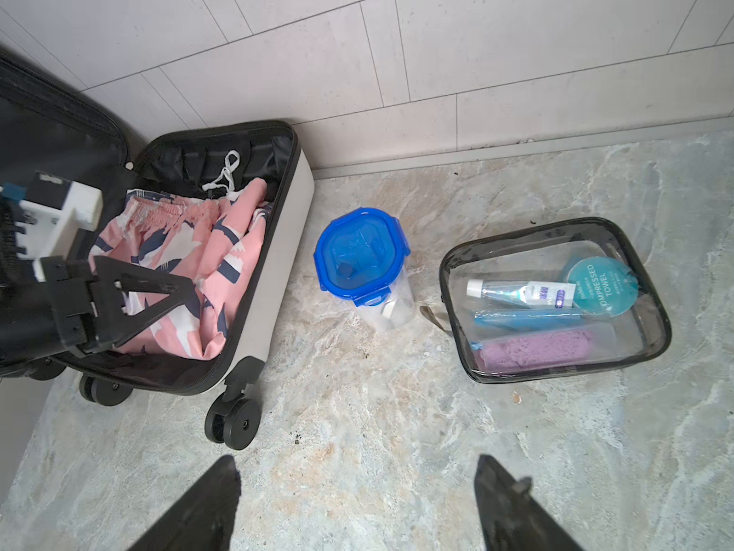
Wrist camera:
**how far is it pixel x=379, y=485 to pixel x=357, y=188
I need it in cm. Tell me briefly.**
About 39 cm.

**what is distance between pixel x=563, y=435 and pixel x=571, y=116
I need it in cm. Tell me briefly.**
Just about 37 cm.

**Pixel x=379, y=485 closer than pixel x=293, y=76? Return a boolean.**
true

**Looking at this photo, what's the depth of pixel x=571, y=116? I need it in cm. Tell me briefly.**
It's about 43 cm away.

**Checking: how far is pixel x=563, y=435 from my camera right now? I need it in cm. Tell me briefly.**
It's about 31 cm away.

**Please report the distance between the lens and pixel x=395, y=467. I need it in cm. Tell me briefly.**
It's about 34 cm away.

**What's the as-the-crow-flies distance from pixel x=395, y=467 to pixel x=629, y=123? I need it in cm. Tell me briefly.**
About 50 cm.

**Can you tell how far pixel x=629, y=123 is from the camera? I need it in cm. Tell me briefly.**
Somewhere near 43 cm.

